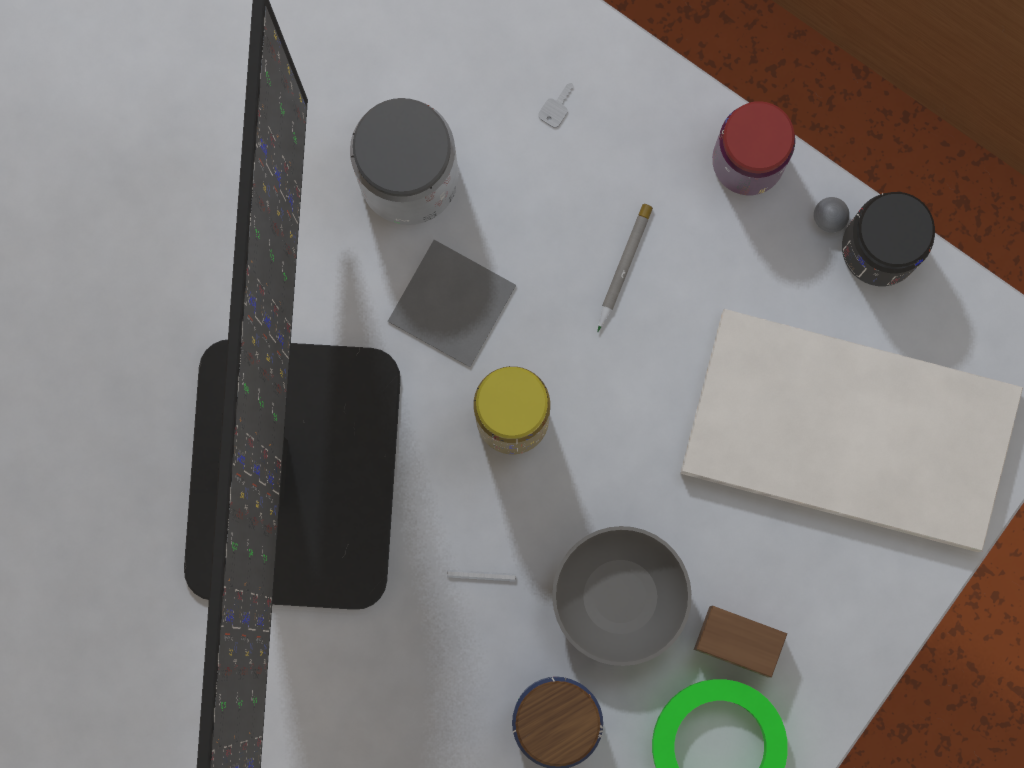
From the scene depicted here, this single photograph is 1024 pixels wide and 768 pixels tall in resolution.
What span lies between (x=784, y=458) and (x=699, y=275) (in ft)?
0.567

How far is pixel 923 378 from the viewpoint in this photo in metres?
2.278

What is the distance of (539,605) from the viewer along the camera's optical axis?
228.6 cm

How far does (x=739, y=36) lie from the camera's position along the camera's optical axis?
3088mm

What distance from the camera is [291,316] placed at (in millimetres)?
2148

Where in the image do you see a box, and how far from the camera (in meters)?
(852, 430), 2.274 meters

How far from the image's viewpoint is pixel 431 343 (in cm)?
230.4

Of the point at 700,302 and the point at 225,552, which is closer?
the point at 225,552

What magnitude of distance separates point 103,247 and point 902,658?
75.6 cm

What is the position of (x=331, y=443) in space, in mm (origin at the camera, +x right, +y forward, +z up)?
(-151, 2290, -50)

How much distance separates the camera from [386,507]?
2.285 meters

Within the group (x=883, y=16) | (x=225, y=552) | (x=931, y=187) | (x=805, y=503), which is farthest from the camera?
(x=931, y=187)

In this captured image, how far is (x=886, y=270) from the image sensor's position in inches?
87.66

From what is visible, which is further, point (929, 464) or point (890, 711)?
point (890, 711)

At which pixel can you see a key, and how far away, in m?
(555, 108), 2.325 m

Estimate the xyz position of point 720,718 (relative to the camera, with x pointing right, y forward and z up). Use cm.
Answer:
(17.4, 227.6, -27.8)

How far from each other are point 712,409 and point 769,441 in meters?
0.054

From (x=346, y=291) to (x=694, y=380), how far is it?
303 millimetres

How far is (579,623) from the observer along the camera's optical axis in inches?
89.40
